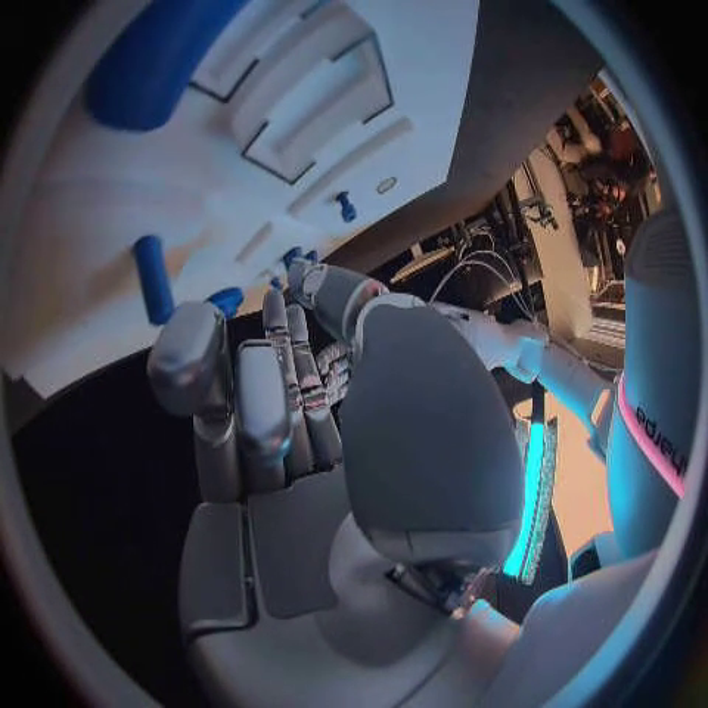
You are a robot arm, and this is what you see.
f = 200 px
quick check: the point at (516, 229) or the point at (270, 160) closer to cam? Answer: Looks like the point at (270, 160).
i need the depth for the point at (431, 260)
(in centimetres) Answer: Depth: 138.1 centimetres.
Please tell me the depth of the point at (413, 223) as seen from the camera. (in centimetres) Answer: 37.3 centimetres from the camera.
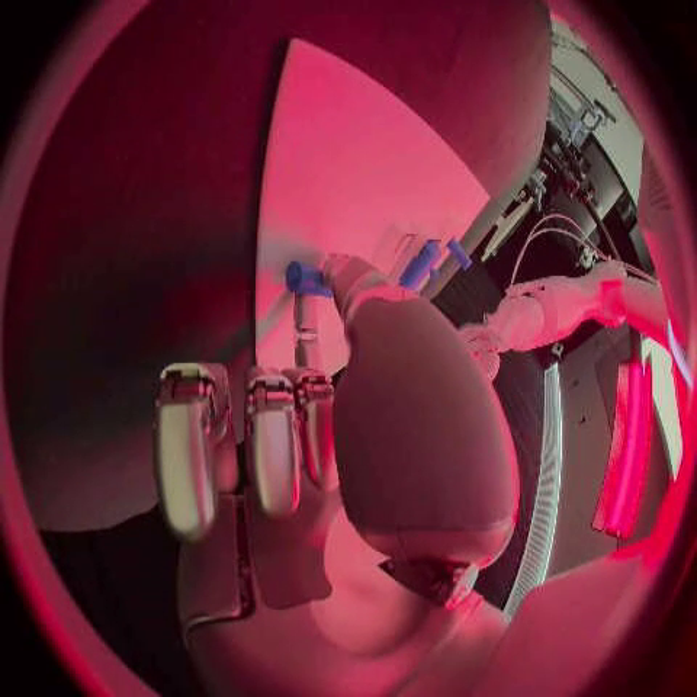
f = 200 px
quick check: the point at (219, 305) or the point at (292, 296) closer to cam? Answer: Looks like the point at (219, 305).
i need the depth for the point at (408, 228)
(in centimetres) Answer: Depth: 16.8 centimetres.
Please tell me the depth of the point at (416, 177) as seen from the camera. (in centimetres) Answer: 11.8 centimetres from the camera.
